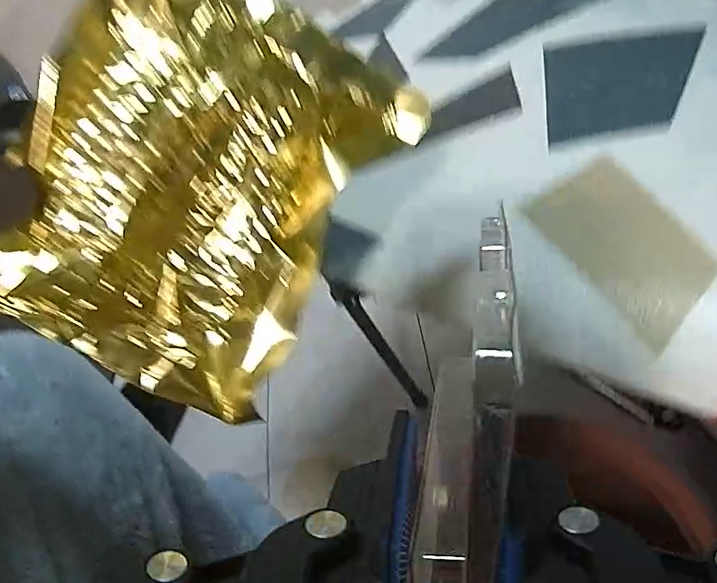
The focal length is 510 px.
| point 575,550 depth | 0.07 metres. |
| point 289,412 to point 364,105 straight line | 0.77 metres. |
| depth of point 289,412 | 0.86 metres. |
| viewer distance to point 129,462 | 0.29 metres. |
